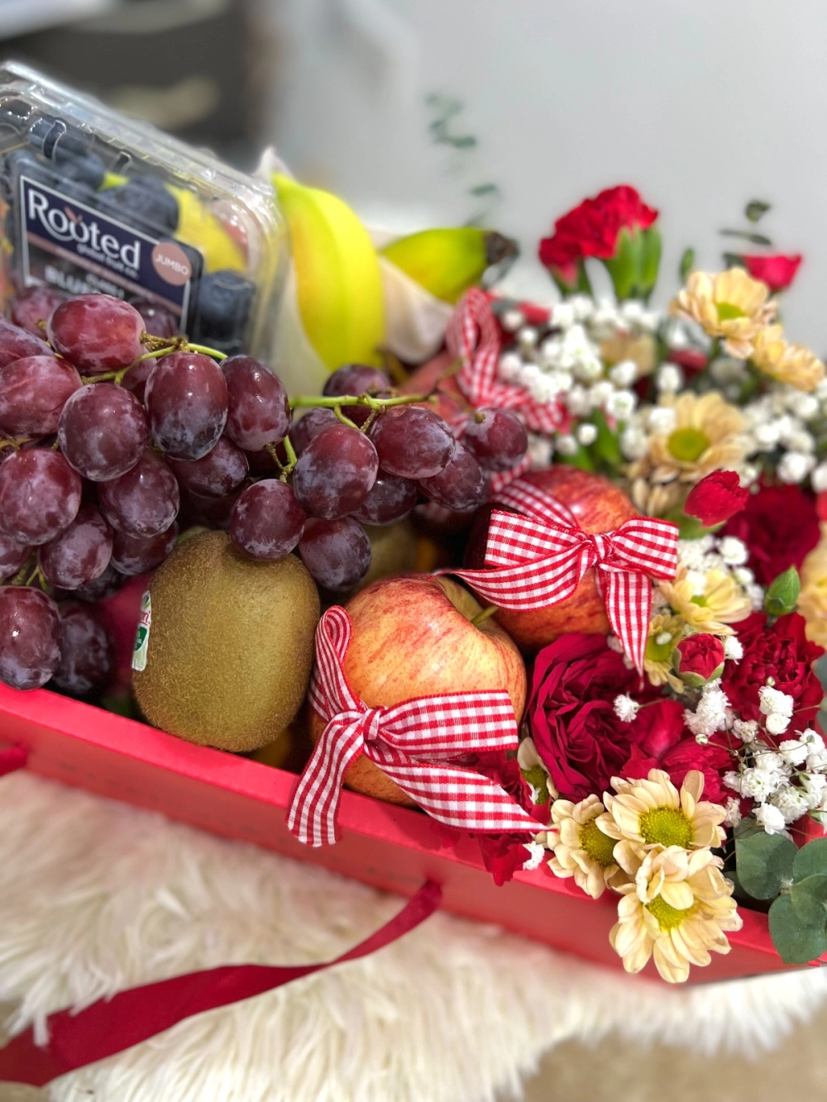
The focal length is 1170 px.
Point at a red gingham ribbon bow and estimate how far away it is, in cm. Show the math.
Pixel: (403, 747)
Opposite edges: (311, 703), (536, 822)
Apparent size = √((536 − 311)² + (822 − 703)²) = 255 px
Physical size ≈ 8.5 cm
Depth = focal length × physical size ÷ apparent size = 1170 × 8.5 ÷ 255 = 39.0 cm
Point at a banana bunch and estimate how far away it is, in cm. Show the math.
Pixel: (366, 288)
Opposite edges: (280, 307), (514, 252)
Apparent size = √((514 − 280)² + (307 − 252)²) = 240 px
Physical size ≈ 10.9 cm
Depth = focal length × physical size ÷ apparent size = 1170 × 10.9 ÷ 240 = 53.1 cm
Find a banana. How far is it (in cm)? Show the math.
Pixel: (332, 274)
Opposite edges: (294, 179), (360, 363)
Apparent size = √((360 − 294)² + (363 − 179)²) = 195 px
Physical size ≈ 8.6 cm
Depth = focal length × physical size ÷ apparent size = 1170 × 8.6 ÷ 195 = 51.6 cm
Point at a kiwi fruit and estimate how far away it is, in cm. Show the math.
Pixel: (227, 644)
Opposite edges: (213, 745), (227, 533)
Apparent size = √((227 − 213)² + (745 − 533)²) = 212 px
Physical size ≈ 7.3 cm
Depth = focal length × physical size ÷ apparent size = 1170 × 7.3 ÷ 212 = 40.3 cm
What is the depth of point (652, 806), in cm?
39.4
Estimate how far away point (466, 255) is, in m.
0.542
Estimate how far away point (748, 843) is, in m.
0.399
